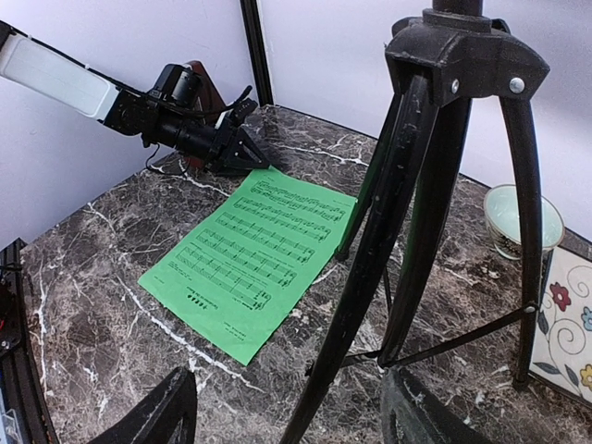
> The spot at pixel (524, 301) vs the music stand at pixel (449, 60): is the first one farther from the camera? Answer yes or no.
Yes
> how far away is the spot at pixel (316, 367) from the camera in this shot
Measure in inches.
Around 5.9 in
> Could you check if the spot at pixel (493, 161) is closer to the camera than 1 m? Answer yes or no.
Yes
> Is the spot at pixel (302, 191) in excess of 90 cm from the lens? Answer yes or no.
No
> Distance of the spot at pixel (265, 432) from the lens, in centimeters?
Around 25.6 cm
